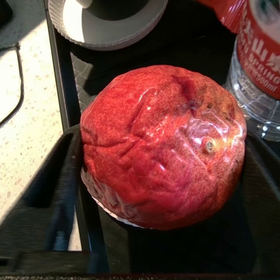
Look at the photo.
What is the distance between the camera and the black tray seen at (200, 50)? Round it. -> 8 inches
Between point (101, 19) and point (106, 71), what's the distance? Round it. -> 2 inches
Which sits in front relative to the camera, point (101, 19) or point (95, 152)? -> point (95, 152)
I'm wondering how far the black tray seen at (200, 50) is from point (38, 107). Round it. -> 6 inches
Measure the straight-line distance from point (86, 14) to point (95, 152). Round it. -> 7 inches
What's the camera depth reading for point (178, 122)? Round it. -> 3 inches
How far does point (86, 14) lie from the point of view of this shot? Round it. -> 9 inches
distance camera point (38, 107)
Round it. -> 8 inches
